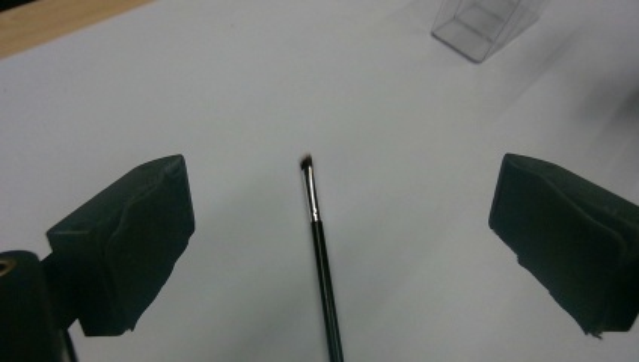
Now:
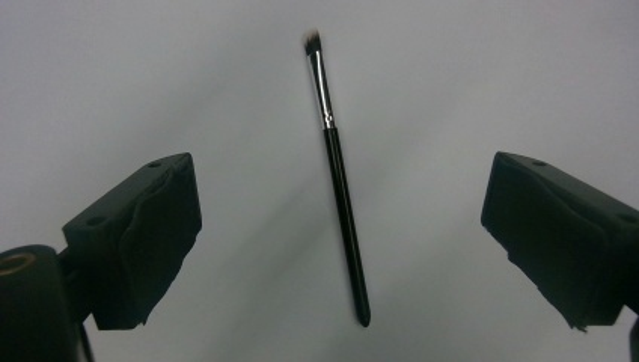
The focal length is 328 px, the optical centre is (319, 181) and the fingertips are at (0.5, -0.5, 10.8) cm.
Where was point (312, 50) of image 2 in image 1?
[306, 166]
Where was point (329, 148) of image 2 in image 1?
[315, 237]
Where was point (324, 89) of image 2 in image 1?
[314, 193]
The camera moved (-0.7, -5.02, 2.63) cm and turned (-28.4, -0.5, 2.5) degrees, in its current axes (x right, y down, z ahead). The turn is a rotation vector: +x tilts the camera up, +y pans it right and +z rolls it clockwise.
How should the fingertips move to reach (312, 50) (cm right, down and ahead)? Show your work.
Match in image 1: (306, 166)
Lens distortion: small
Without the rotation = (306, 166) rotated by (28.4, 0.5, -2.5) degrees = (302, -15)
Disparity in y = -15 − 50 = -65 px
Pixels from centre = -15 − 181 = -196 px
Depth = (focal length × move down − pixels from centre × move ahead) / disparity = (328 × (-5.02) − (-196) × 2.63) / (-65) = (-1646.56 − (-515.48)) / (-65) = -1131.08 / (-65) = 17.4 cm
Right of the camera = (x − centre x) × depth / focal length = (312 − 319) × 17.4 / 328 = -0.4 cm
Down from the camera = (y − centre y) × depth / focal length = (50 − 181) × 17.4 / 328 = -6.9 cm
Offset = (right, down, depth) − fingertips = (-0.4, -6.9, 17.4) − (0.5, -0.5, 10.8) = (-0.9, -6.4, 6.6) cm
Would the fingertips close on that exact spot? no
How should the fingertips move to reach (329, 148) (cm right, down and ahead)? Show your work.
Match in image 1: (315, 237)
Lens distortion: small
Without the rotation = (315, 237) rotated by (28.4, 0.5, -2.5) degrees = (317, 70)
Disparity in y = 70 − 148 = -78 px
Pixels from centre = 70 − 181 = -111 px
Depth = (focal length × move down − pixels from centre × move ahead) / disparity = (328 × (-5.02) − (-111) × 2.63) / (-78) = (-1646.56 − (-291.93)) / (-78) = -1354.63 / (-78) = 17.4 cm
Right of the camera = (x − centre x) × depth / focal length = (329 − 319) × 17.4 / 328 = 0.5 cm
Down from the camera = (y − centre y) × depth / focal length = (148 − 181) × 17.4 / 328 = -1.8 cm
Offset = (right, down, depth) − fingertips = (0.5, -1.8, 17.4) − (0.5, -0.5, 10.8) = (0.0, -1.3, 6.6) cm
Would the fingertips close on that exact spot? no
